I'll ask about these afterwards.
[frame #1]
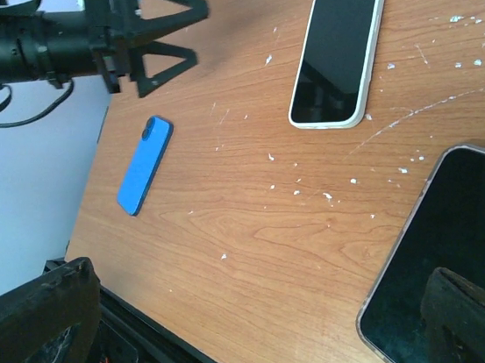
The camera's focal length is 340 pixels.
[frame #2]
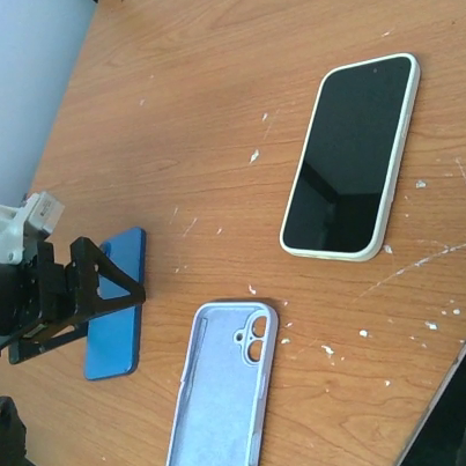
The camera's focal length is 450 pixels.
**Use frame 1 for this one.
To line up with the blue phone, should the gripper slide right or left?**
left

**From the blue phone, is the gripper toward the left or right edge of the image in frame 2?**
right

